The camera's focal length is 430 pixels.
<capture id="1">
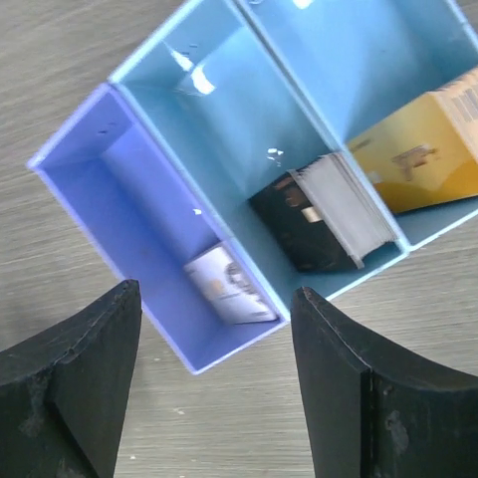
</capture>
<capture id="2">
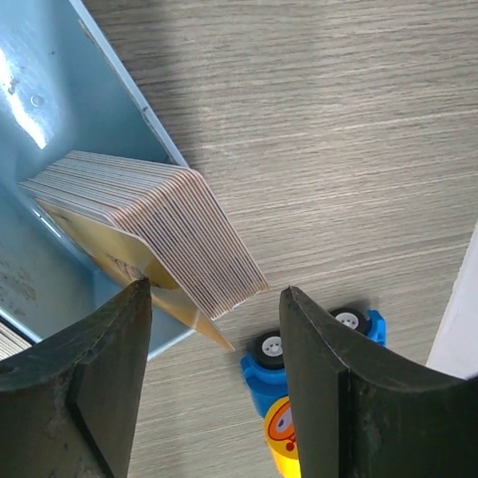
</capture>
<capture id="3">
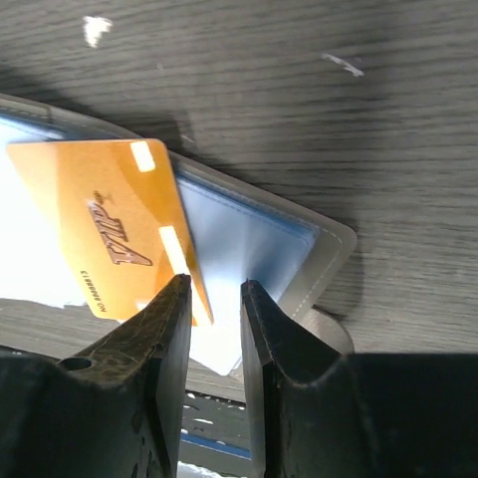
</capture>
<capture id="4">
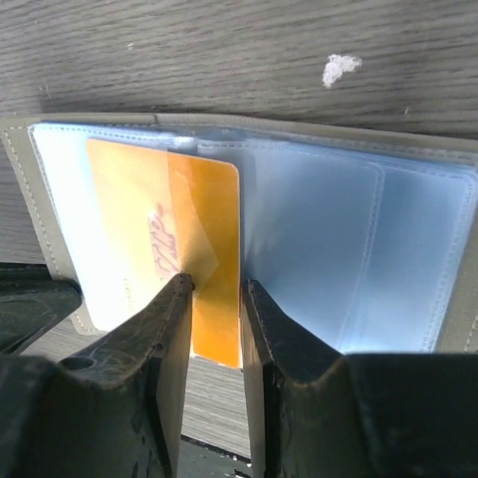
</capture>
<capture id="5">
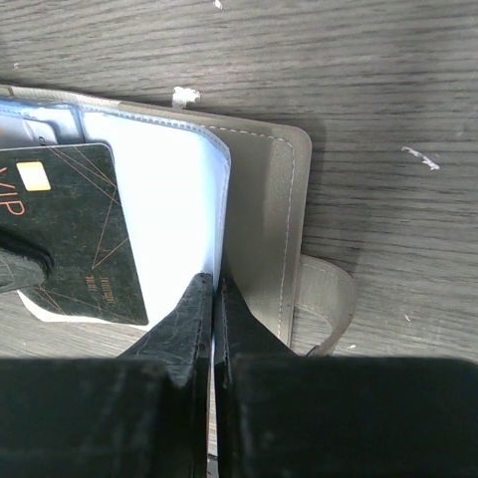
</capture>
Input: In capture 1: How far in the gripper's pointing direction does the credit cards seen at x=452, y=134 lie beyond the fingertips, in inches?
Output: The approach depth from the fingertips to the credit cards seen at x=452, y=134 is about 3.3in.
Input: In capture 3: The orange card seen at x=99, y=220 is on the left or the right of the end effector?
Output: Measured against the claw, the orange card seen at x=99, y=220 lies left.
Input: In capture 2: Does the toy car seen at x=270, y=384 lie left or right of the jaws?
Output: Aligning the TCP with the toy car seen at x=270, y=384 requires a shift to the right.
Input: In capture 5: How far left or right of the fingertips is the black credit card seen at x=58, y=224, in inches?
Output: Measured sideways from the fingers, the position of the black credit card seen at x=58, y=224 is 2.3in to the left.
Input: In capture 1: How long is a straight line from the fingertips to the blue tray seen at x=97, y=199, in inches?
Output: Measured from the fingertips, the blue tray seen at x=97, y=199 is 6.8in away.
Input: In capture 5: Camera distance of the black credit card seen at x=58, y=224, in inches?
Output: Looking through the camera, the black credit card seen at x=58, y=224 is about 6.2in away.
